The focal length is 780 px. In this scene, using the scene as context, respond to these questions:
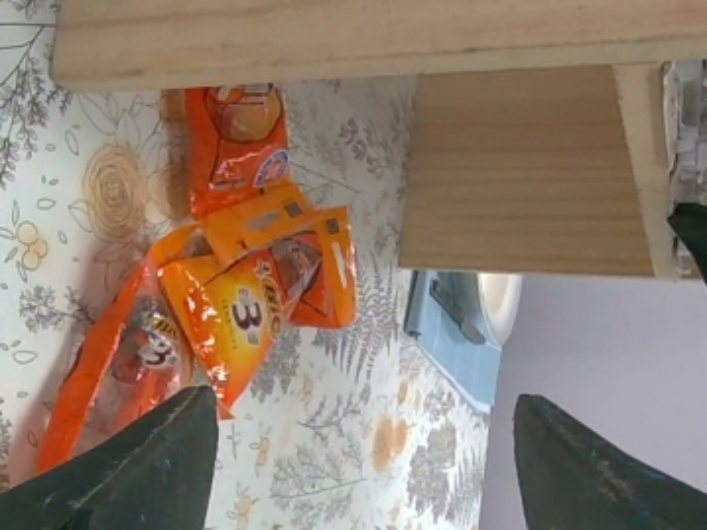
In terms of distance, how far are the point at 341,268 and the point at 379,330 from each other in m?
0.148

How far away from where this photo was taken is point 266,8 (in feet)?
0.859

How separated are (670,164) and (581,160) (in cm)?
29.1

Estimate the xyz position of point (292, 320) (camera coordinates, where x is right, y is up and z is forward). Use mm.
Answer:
(-35, -32, 446)

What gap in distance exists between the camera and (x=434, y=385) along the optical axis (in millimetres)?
748

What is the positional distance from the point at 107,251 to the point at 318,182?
0.653 feet

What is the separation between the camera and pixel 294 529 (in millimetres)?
487

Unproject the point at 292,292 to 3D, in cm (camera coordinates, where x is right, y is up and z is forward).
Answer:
(-3.1, -1.5, 40.1)

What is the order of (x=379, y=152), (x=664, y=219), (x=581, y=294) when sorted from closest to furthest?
(x=664, y=219) < (x=379, y=152) < (x=581, y=294)

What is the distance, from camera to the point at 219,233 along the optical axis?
0.363 meters

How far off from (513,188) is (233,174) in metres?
0.309

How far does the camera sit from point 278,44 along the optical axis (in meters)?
0.258

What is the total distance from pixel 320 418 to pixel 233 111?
0.232 m

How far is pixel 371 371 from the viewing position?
59.7 cm

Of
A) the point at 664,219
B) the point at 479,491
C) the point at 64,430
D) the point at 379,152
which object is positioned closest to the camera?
the point at 64,430

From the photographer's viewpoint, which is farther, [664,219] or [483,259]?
[483,259]

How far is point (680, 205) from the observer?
0.383 m

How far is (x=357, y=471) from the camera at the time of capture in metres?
0.579

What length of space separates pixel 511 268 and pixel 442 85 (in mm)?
168

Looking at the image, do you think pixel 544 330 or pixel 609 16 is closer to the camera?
pixel 609 16

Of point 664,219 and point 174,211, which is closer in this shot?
point 174,211

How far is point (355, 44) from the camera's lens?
0.246m

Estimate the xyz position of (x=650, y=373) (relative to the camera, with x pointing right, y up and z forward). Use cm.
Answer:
(37.0, -13.5, 94.3)
